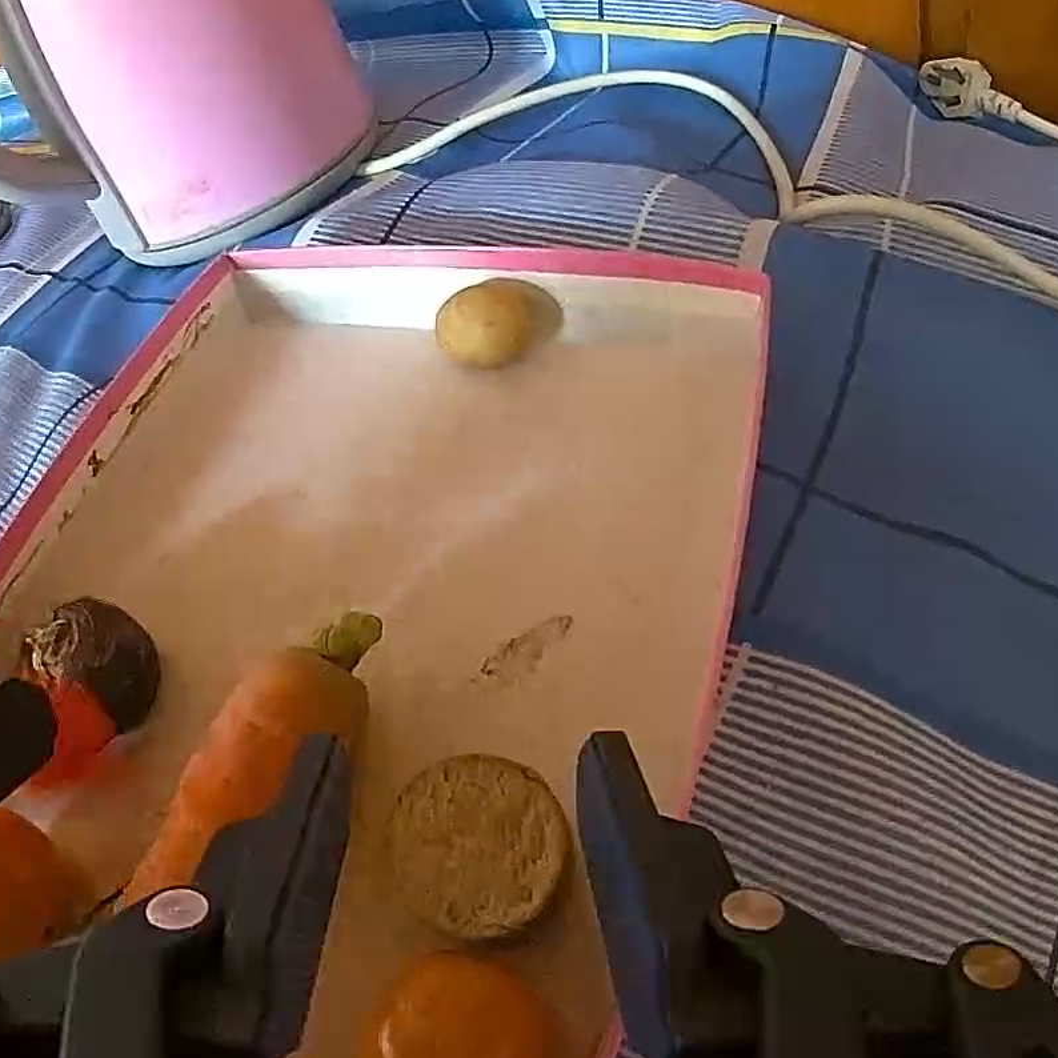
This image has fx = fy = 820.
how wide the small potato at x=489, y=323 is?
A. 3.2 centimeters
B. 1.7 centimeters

A

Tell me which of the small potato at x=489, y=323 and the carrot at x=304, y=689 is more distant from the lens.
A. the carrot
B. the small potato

B

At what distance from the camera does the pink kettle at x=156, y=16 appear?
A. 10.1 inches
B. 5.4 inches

A

